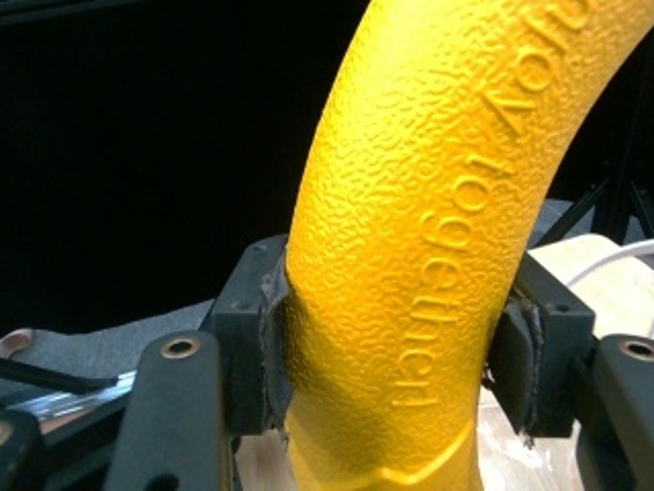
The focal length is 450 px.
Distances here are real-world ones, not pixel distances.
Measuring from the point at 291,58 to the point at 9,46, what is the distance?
0.598 m

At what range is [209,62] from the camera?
1026 mm

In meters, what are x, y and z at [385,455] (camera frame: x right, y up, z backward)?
(0.011, -0.038, -0.081)

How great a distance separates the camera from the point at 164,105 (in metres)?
1.070

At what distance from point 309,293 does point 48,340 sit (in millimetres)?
1908

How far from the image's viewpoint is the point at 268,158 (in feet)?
3.881

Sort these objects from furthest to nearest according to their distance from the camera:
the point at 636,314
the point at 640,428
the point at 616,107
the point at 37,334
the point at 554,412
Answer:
the point at 37,334 > the point at 616,107 > the point at 636,314 > the point at 554,412 > the point at 640,428

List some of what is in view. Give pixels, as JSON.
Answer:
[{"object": "ring", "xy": [442, 236]}]

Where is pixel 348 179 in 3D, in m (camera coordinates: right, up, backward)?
(0.003, 0.010, -0.070)

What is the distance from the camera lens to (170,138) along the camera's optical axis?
1.120m

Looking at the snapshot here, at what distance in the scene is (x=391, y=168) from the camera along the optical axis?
0.217 feet

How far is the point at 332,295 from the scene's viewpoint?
0.245ft

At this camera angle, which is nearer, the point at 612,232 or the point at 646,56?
the point at 646,56

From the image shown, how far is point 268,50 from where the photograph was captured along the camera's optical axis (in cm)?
102.4

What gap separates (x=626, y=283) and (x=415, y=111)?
2.014ft

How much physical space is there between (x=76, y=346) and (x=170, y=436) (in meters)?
1.805

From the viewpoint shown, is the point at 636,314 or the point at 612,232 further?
the point at 612,232

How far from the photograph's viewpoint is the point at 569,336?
0.072 metres
